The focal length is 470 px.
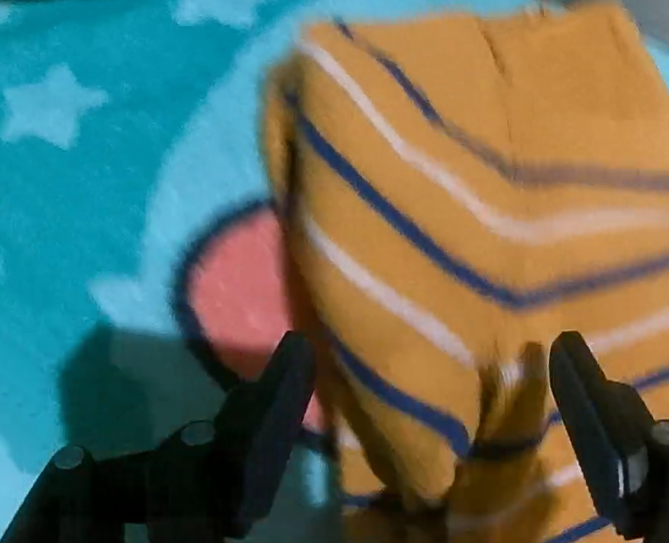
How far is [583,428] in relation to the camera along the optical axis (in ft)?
0.281

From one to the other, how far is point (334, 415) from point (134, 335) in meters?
0.082

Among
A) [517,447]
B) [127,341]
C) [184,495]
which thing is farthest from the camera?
[127,341]

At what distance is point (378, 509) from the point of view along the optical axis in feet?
0.507

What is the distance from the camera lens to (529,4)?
0.891 ft

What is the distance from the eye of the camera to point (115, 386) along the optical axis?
0.165 meters

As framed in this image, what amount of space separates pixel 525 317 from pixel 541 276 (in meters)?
0.017

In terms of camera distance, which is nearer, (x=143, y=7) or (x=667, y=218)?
(x=667, y=218)

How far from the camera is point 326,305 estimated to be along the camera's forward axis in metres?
0.148

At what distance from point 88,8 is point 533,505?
0.307m

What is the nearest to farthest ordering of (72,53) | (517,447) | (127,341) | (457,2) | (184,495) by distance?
(184,495) < (517,447) < (127,341) < (72,53) < (457,2)

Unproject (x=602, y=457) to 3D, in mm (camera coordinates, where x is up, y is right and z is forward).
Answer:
(-37, 48, 73)

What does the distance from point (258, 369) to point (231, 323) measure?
2.0 centimetres

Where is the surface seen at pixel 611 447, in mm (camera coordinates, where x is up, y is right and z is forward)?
(-34, 48, 70)

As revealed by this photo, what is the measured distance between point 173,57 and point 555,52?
192mm

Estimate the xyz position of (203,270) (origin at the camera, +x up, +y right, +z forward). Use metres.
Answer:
(-0.001, -0.053, 0.184)

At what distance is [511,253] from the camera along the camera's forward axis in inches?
6.30

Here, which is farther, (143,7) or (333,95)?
(143,7)

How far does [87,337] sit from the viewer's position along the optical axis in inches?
6.61

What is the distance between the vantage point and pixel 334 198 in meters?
0.152

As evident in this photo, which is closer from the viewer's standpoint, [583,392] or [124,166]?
[583,392]

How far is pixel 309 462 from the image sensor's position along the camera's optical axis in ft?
0.562

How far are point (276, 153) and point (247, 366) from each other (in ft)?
0.288
